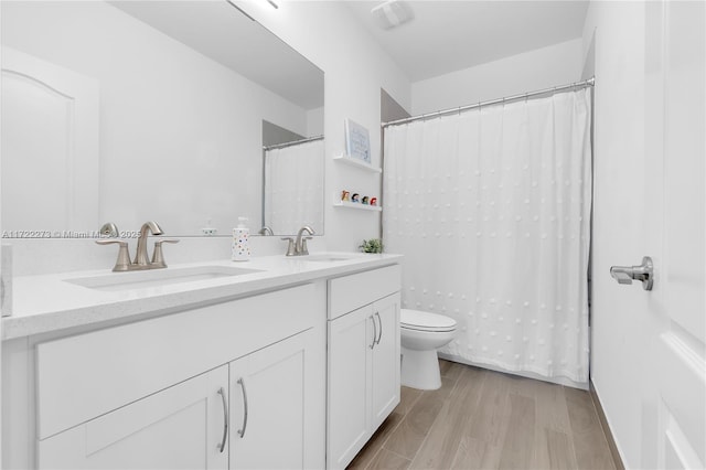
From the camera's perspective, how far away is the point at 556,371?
2121 mm

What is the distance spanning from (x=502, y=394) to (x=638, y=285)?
3.77 ft

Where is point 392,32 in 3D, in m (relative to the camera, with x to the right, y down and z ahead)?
(0.30, -1.55, 2.53)

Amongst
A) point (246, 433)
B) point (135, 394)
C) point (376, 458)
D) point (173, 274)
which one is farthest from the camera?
point (376, 458)

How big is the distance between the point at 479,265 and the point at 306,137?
1.47 m

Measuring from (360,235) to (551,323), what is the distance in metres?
1.39

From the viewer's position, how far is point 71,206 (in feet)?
3.30

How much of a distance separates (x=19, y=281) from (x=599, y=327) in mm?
2447

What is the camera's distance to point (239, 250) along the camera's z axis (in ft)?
4.66

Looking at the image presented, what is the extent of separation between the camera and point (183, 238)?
1.30 metres

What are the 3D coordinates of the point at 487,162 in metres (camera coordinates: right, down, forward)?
(0.95, -0.51, 2.33)

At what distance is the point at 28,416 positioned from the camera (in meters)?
0.54

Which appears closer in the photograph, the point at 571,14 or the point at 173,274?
the point at 173,274

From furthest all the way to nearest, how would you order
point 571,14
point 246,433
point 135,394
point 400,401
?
point 571,14
point 400,401
point 246,433
point 135,394

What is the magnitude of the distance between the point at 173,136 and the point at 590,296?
245 centimetres

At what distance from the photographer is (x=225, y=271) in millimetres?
1240

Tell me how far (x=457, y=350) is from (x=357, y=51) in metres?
2.31

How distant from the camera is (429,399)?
1.95 meters

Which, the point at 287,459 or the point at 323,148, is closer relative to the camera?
the point at 287,459

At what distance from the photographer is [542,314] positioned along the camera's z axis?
7.04ft

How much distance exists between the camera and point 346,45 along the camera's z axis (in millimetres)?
2291

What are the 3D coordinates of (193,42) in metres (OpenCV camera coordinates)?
(-0.66, -0.79, 1.36)

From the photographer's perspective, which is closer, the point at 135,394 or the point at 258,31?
the point at 135,394
